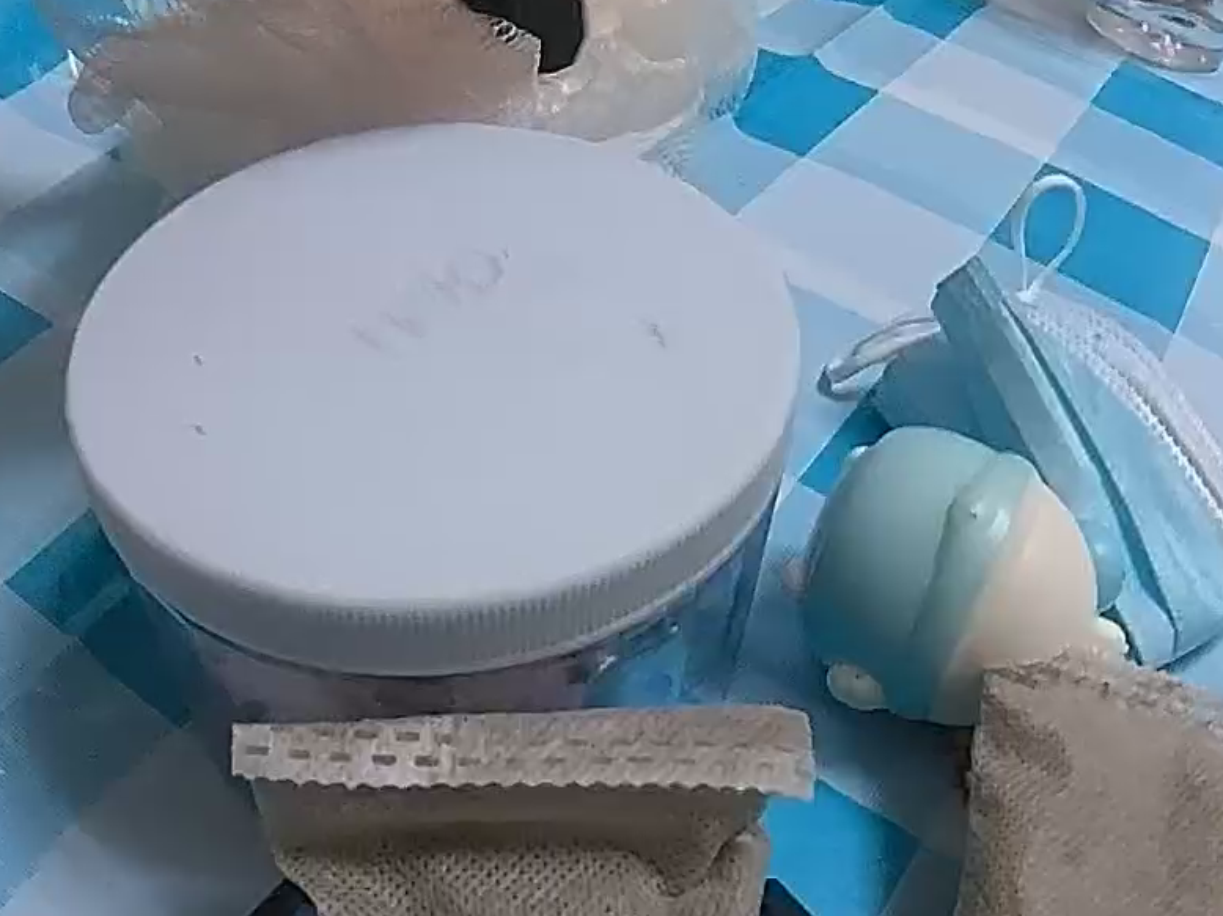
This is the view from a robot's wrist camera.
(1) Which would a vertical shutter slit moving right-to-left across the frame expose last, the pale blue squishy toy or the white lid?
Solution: The white lid
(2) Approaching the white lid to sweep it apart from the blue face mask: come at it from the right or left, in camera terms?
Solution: Right
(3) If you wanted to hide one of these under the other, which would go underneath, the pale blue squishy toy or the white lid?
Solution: The pale blue squishy toy
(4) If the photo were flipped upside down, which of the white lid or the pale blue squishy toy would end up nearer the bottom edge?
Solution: The white lid
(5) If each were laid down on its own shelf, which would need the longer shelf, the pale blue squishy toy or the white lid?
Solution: The white lid
